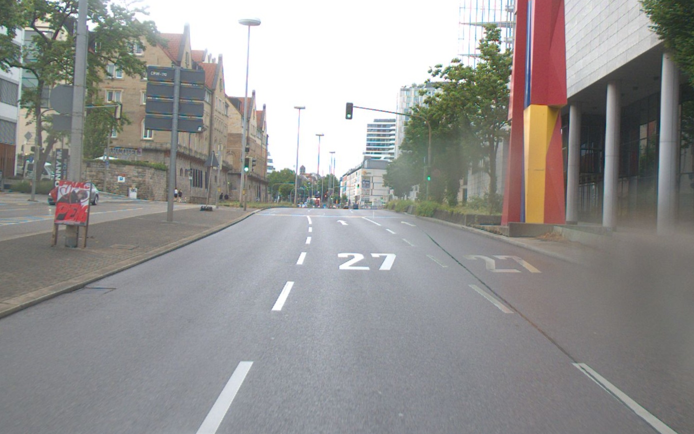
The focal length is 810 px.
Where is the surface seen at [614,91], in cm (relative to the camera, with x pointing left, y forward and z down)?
(-1292, 3818, -575)

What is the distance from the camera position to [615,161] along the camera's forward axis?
3821 cm

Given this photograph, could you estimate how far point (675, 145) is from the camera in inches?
1209

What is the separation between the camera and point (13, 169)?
7387 cm

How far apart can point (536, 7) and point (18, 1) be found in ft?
67.7

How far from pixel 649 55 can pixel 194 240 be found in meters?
20.8

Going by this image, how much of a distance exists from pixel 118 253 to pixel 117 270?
9.15ft

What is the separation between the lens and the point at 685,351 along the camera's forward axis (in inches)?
308

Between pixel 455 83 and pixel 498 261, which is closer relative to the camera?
pixel 498 261

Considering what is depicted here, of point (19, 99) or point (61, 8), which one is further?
point (19, 99)

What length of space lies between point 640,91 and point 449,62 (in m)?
10.1

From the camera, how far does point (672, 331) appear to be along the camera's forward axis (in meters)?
8.96

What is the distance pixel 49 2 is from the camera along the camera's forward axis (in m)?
64.4

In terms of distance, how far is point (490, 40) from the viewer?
4347cm

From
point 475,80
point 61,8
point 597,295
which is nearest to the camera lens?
point 597,295

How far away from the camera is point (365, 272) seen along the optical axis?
590 inches

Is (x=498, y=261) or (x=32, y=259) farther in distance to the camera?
(x=498, y=261)

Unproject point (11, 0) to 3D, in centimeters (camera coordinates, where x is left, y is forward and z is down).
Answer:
(1341, 3288, -827)

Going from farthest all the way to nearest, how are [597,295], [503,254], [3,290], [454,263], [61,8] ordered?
[61,8] > [503,254] > [454,263] > [597,295] > [3,290]

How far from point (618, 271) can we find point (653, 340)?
22.7 feet

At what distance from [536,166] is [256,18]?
30860 mm

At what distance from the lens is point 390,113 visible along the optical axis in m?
49.4

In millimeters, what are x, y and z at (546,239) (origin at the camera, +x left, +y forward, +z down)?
(-6031, 24200, 635)
